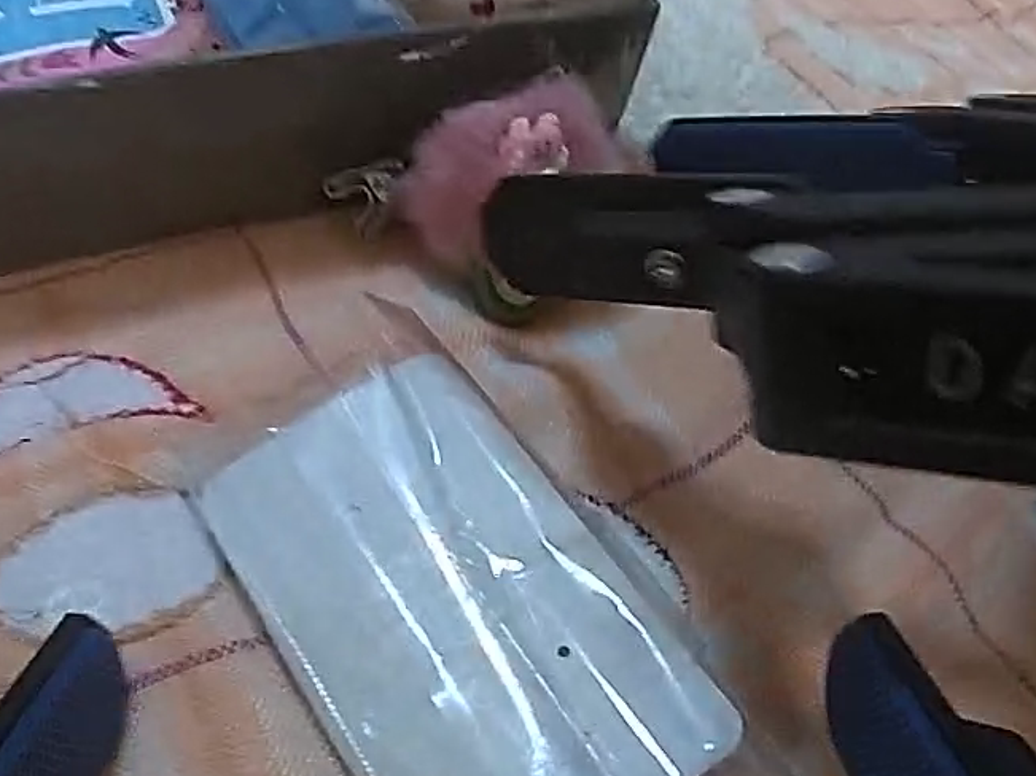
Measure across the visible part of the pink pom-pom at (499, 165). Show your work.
Real size ~ 3.9 cm
Edges: (405, 222), (597, 107)
Size in pixels = sqrt((597 - 405)**2 + (222 - 107)**2) = 224 px
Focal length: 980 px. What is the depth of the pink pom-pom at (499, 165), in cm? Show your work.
Depth = focal length * real size / size in pixels = 980 * 3.9 / 224 = 17.1 cm
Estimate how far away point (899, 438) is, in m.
0.082
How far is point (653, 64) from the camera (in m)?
0.230
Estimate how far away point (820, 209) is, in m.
0.101
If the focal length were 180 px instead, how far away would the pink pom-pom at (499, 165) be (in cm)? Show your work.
Depth = focal length * real size / size in pixels = 180 * 3.9 / 224 = 3.1 cm
